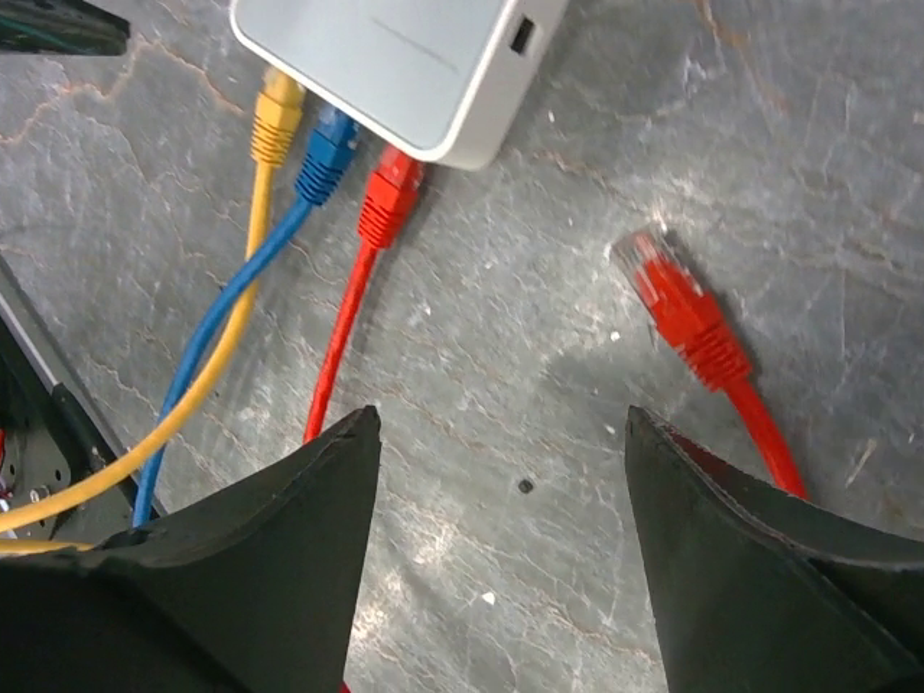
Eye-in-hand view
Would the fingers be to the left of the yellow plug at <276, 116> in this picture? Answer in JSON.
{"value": false}
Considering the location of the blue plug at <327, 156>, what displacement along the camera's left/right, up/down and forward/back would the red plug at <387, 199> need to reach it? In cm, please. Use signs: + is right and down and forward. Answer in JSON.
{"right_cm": -2.1, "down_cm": -1.6, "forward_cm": 1.0}
